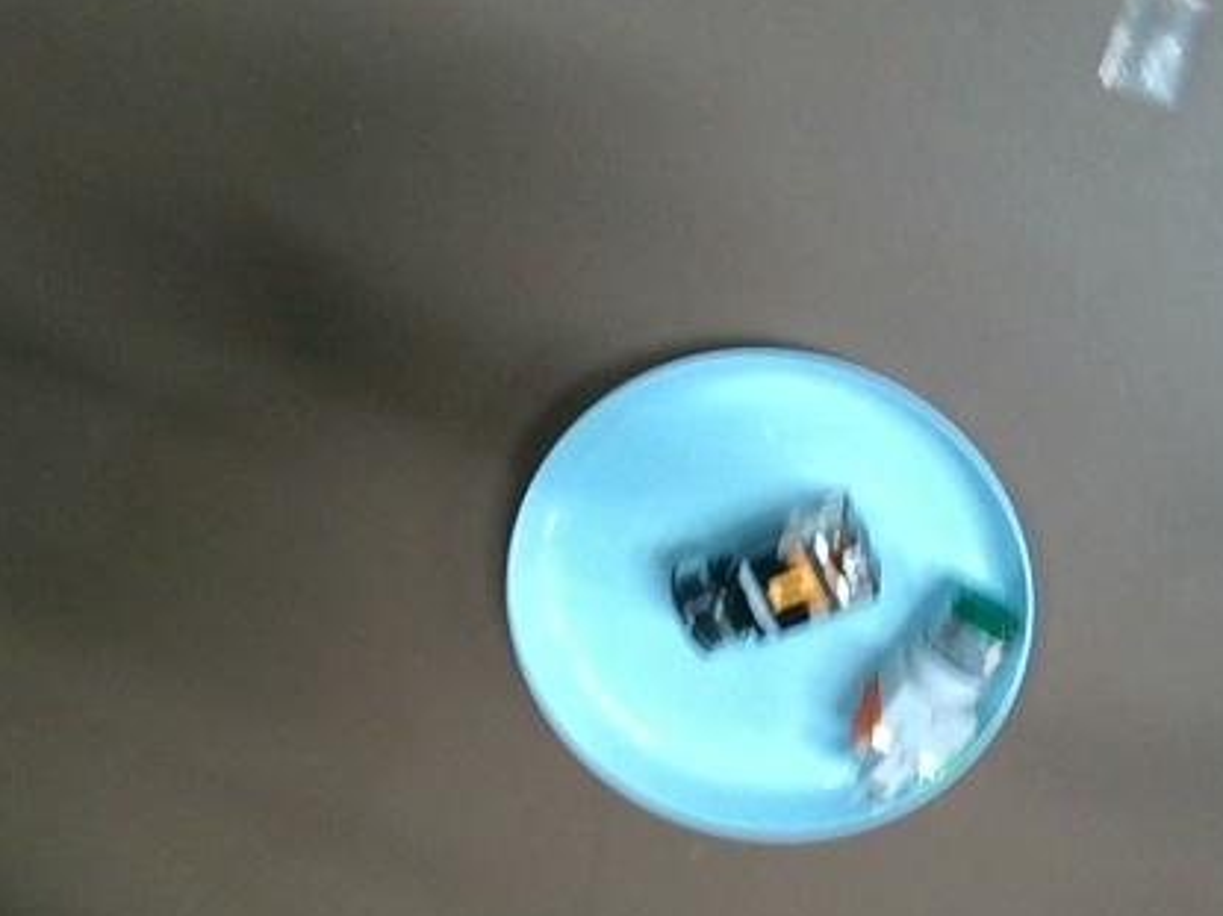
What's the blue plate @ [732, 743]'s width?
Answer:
185 millimeters
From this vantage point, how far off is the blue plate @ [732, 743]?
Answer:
438 millimeters
